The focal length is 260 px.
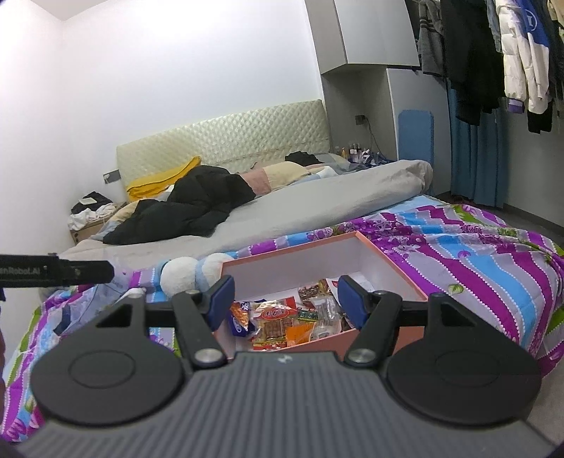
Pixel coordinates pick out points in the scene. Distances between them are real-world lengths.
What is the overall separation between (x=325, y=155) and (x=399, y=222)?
117.2 centimetres

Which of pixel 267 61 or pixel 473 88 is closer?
pixel 473 88

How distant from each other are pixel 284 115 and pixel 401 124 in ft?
3.17

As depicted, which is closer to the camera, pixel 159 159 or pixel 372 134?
pixel 159 159

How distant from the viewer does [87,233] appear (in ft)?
5.16

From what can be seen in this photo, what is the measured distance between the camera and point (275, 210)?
1018mm

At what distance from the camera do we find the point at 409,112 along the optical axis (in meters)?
1.73

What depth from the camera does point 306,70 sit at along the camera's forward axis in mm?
2085

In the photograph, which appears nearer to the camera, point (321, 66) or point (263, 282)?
point (263, 282)

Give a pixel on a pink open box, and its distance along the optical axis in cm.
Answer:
(394, 267), 45.4 cm

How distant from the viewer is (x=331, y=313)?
480 millimetres

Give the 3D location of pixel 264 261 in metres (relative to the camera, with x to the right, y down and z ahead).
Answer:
(-0.051, 0.103, 0.612)

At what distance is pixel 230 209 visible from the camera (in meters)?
1.13

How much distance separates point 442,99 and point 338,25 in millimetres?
1194

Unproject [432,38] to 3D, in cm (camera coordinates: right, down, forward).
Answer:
(90.8, -111.5, 115.0)

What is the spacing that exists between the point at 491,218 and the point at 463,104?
84.9 centimetres

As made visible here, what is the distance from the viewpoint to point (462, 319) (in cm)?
6.8

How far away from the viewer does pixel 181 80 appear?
1864 mm
